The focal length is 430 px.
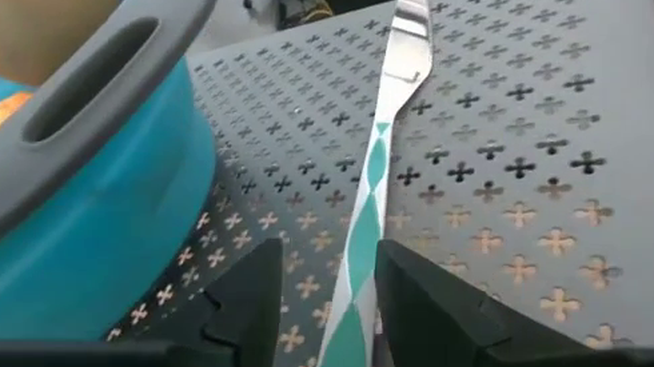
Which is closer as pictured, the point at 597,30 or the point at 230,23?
the point at 597,30

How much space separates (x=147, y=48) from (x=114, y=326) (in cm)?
10.1

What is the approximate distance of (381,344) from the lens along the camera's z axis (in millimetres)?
104

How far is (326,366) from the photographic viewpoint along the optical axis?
0.104 m

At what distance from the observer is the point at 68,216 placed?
10.2 centimetres

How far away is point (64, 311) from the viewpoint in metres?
0.114

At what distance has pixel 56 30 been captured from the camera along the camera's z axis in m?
0.159

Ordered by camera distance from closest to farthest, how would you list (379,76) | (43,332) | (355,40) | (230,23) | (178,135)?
(43,332) < (178,135) < (379,76) < (355,40) < (230,23)

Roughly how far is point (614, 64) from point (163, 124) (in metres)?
0.134

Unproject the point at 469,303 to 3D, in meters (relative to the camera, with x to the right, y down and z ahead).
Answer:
(0.023, 0.020, 0.073)

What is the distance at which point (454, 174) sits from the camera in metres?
0.130

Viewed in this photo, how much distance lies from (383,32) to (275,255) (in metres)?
0.136

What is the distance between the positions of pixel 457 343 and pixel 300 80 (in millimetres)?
152

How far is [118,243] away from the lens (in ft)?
0.393

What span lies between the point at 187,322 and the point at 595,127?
11.5 cm

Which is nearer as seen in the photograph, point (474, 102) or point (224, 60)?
point (474, 102)

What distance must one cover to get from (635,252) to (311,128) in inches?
4.36

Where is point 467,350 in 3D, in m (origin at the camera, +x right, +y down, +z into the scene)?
(0.020, 0.024, 0.063)

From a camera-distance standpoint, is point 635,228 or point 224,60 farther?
point 224,60

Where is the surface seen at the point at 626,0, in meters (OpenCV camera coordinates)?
(0.098, -0.060, 0.147)

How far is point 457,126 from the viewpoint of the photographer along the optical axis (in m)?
0.142

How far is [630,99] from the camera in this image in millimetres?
122

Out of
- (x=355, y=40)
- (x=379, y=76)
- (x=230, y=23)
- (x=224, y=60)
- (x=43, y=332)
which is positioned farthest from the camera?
(x=230, y=23)
